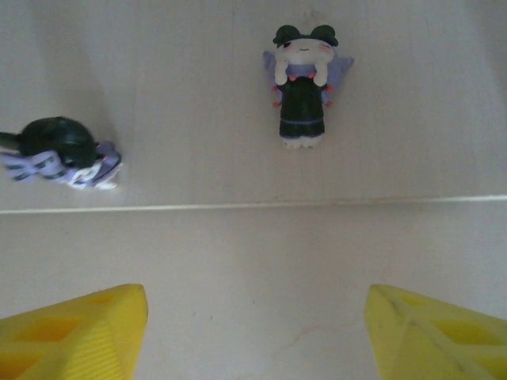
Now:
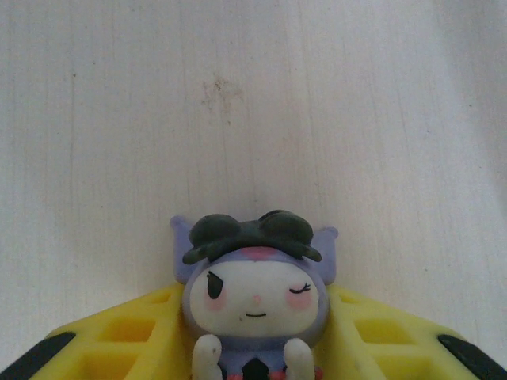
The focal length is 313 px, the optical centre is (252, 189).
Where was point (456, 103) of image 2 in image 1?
[466, 12]
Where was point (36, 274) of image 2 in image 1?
[215, 110]
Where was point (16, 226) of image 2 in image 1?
[205, 87]
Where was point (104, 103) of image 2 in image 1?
[250, 25]
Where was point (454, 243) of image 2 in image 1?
[458, 95]
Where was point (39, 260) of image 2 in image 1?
[216, 104]
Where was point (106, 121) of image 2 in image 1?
[251, 34]
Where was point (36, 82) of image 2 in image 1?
[215, 17]
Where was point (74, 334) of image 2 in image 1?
on the gripper
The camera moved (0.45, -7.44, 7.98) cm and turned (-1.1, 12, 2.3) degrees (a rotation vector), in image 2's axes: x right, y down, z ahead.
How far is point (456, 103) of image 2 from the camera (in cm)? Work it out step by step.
In image 1: (466, 12)
Lens distortion: small
With the camera's turn undone = (466, 12) rotated by (1.1, -12, -2.3) degrees = (376, 17)
Shift in y = 17 - 103 = -86 px
Pixels from centre = 17 - 189 = -172 px
Depth = (focal length * move down - pixels from centre * move ahead) / shift = (313 * (-7.44) - (-172) * 7.98) / (-86) = (-2328.72 - (-1372.56)) / (-86) = -956.16 / (-86) = 11.1 cm
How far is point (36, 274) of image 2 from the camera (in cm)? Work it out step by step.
In image 1: (215, 110)
Lens distortion: small
With the camera's turn undone = (215, 110) rotated by (1.1, -12, -2.3) degrees = (142, 102)
Shift in y = 102 - 274 = -172 px
Pixels from centre = 102 - 189 = -87 px
Depth = (focal length * move down - pixels from centre * move ahead) / shift = (313 * (-7.44) - (-87) * 7.98) / (-172) = (-2328.72 - (-694.26)) / (-172) = -1634.46 / (-172) = 9.5 cm
